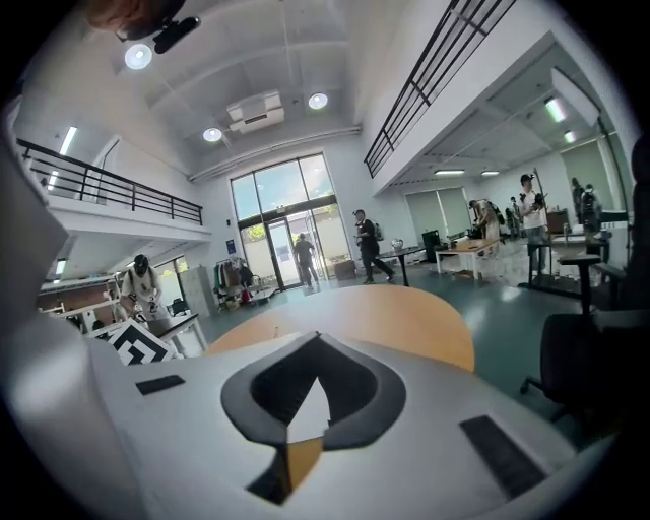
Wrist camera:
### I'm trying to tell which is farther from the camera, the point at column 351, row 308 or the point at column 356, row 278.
The point at column 356, row 278

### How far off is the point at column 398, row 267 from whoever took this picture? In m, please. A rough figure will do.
3.9 m

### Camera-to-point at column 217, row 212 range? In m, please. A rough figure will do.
4.1 m

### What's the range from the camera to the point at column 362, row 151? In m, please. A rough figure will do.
4.1 m

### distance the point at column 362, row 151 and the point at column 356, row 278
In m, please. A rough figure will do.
3.8 m

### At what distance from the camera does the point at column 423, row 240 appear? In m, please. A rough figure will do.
4.3 m

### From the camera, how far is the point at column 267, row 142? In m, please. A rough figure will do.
3.8 m

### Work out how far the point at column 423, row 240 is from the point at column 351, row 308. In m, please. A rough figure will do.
4.8 m

